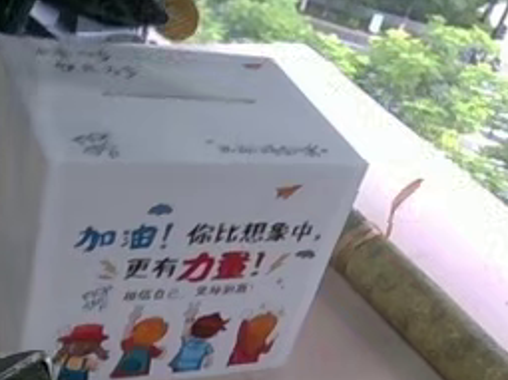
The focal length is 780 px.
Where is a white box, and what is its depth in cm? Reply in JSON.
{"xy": [170, 188], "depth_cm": 40.7}
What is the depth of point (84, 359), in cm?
45.6
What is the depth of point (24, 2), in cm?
38.0
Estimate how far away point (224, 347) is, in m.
0.492
